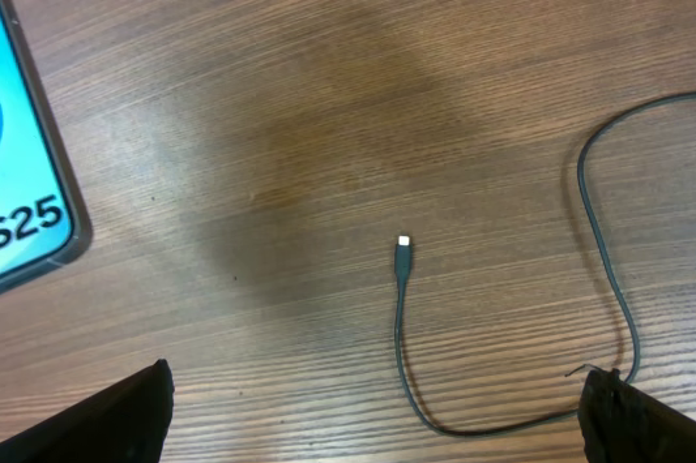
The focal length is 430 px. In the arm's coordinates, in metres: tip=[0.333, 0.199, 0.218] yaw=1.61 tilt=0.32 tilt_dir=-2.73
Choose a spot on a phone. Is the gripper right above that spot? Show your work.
Phone: at (25, 217)
Going straight down, the gripper lands at: (414, 240)
Offset right in the picture ≈ -0.336 m
Offset up in the picture ≈ 0.012 m
Picture right, in the arm's axes = (cos(yaw), sin(yaw)) = (cos(1.61), sin(1.61)) = (-0.039, 0.999)
Picture up, in the arm's axes = (-sin(yaw), cos(yaw)) = (-0.999, -0.039)
Move = offset right * picture right + offset up * picture up = -0.336 * (-0.039, 0.999) + 0.012 * (-0.999, -0.039) = (0.001, -0.336) m
New position = tip + move = (0.333, 0.199) + (0.001, -0.336) = (0.334, -0.137) m
Distance to move = sqrt(0.001^2 + (-0.336)^2) = 0.336 m
Lined up (within 0.02 m)? 0.336 >= 0.02, so no
